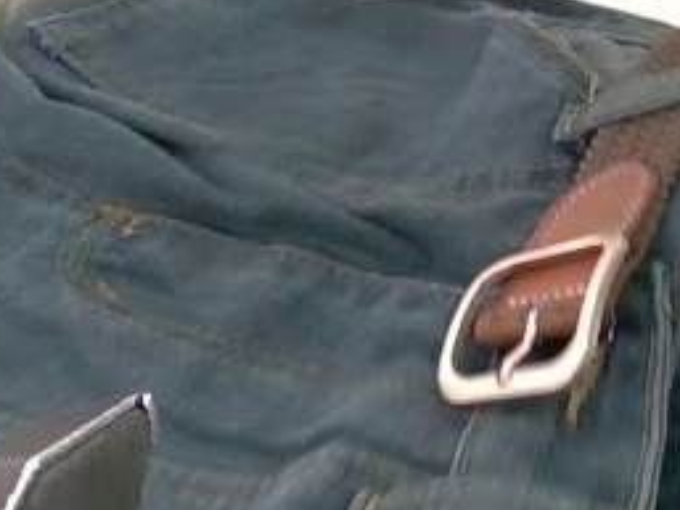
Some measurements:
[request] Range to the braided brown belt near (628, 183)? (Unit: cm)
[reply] 24.5 centimetres
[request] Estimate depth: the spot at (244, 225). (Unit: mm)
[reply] 294 millimetres
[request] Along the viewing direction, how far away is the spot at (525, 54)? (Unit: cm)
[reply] 33.8 centimetres
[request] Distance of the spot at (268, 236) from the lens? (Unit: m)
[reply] 0.291 metres
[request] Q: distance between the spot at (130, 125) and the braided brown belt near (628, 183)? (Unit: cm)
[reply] 16.5 centimetres
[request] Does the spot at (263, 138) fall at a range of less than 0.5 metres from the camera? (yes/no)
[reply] Yes
